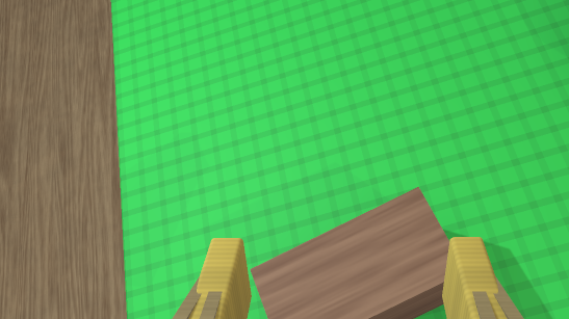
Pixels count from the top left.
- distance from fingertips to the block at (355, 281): 11.4 cm
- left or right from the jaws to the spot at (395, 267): right
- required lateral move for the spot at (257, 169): left
